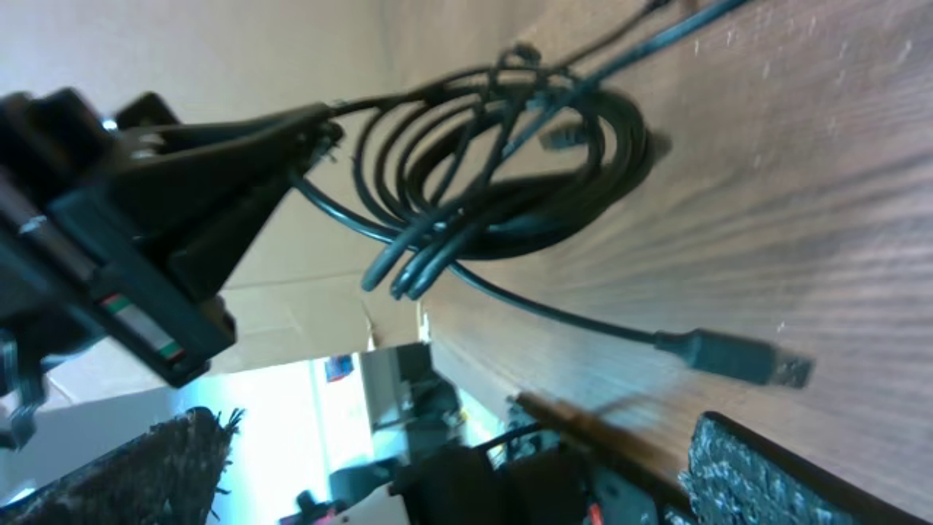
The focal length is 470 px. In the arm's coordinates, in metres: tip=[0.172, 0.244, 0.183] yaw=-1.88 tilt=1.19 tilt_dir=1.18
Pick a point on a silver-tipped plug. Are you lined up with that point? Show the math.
Silver-tipped plug: pixel (744, 358)
Going straight down, the gripper lands: right of the picture
Offset right in the picture: about -0.080 m
Offset up in the picture: about -0.073 m
Picture right, in the arm's axes = (cos(yaw), sin(yaw)) = (cos(-1.88), sin(-1.88)) = (-0.304, -0.953)
Picture up, in the arm's axes = (-sin(yaw), cos(yaw)) = (0.953, -0.304)
Move = offset right * picture right + offset up * picture up = -0.080 * (-0.304, -0.953) + (-0.073) * (0.953, -0.304) = (-0.045, 0.098) m
Target = tip + move = (0.172, 0.244) + (-0.045, 0.098) = (0.127, 0.342) m
Length of the move = sqrt((-0.045)^2 + 0.098^2) = 0.108 m
Lined up (within 0.02 m)? 0.108 >= 0.02, so no
